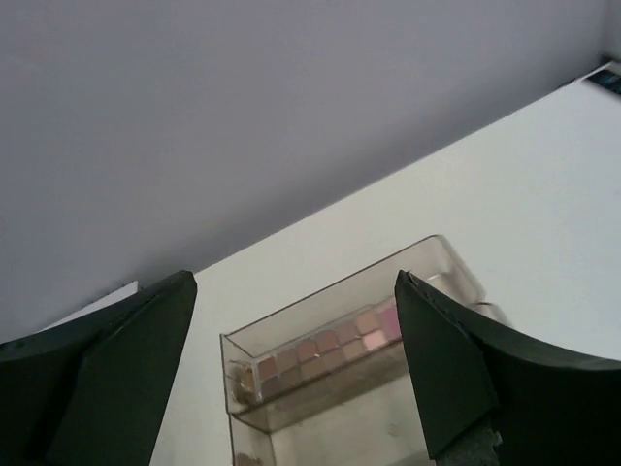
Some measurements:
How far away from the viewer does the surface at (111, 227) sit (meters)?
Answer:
0.516 m.
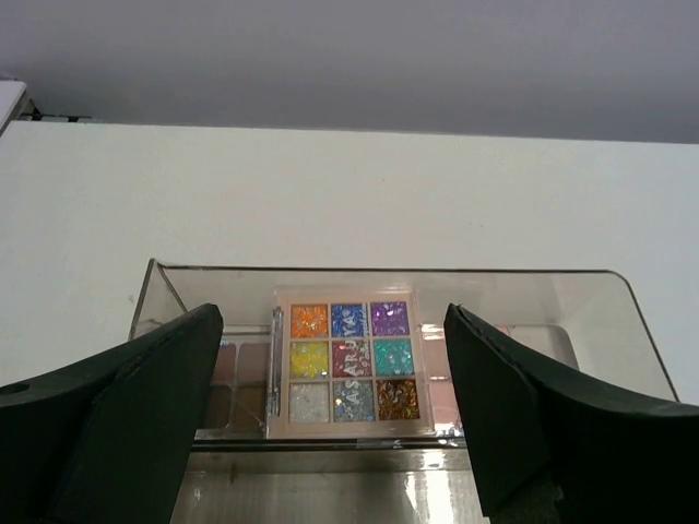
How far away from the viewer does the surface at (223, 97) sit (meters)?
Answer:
0.361 m.
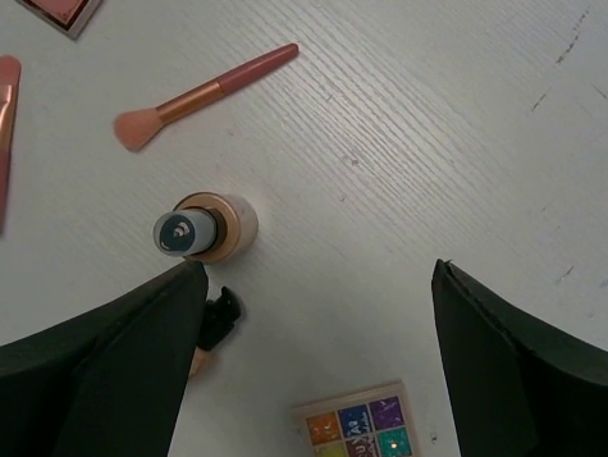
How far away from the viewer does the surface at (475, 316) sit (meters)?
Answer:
0.103 m.
